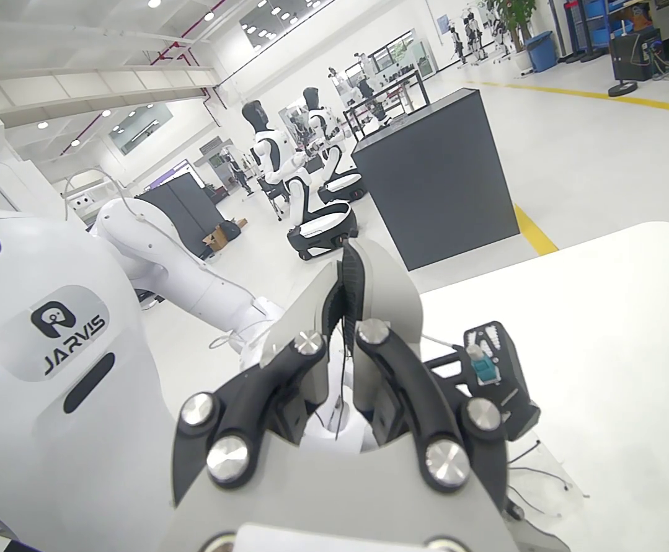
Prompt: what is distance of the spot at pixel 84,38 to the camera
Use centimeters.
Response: approximately 359 cm

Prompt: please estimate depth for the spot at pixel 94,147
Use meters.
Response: approximately 5.39 m

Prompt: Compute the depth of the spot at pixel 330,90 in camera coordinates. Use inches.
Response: approximately 226 in

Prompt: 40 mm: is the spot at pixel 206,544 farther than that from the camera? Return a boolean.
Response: true

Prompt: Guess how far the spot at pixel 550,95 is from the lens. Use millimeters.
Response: approximately 3379 mm

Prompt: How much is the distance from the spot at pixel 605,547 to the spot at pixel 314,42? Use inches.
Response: approximately 282 in

